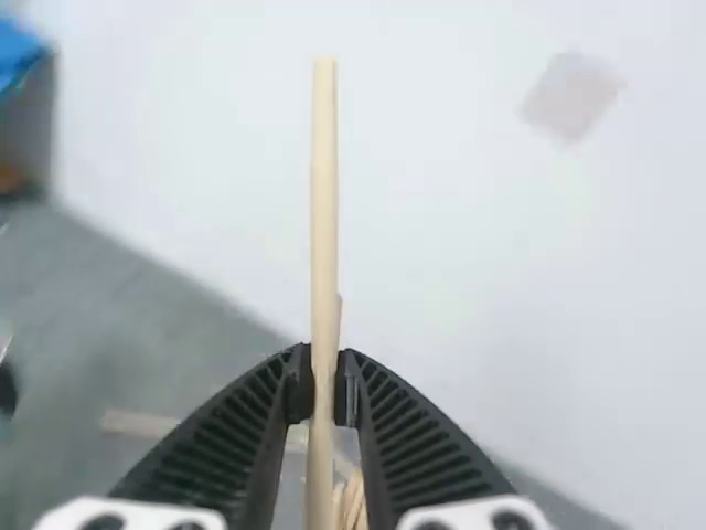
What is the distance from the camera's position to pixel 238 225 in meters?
0.568

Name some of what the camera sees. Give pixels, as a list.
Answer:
- chopstick (321, 199)

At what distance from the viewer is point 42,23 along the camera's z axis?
20.71 inches

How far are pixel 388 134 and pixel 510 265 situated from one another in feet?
0.554

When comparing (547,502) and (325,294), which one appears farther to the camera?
(547,502)

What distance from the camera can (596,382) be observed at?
499 millimetres

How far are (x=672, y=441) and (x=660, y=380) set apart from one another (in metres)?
0.077

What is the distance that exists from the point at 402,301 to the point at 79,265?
1.206ft

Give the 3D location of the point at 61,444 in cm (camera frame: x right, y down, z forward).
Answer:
(-25.0, 14.8, 41.3)

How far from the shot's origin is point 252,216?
21.88 inches

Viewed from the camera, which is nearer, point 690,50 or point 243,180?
point 690,50

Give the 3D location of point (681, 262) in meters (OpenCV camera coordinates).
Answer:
(0.268, -0.003, 0.420)

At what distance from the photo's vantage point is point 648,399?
48.8 centimetres

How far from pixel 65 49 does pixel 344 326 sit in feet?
1.395

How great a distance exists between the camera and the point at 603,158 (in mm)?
406

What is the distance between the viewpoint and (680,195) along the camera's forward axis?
1.308 ft

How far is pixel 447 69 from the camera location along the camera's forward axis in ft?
1.363

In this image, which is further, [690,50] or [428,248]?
[428,248]
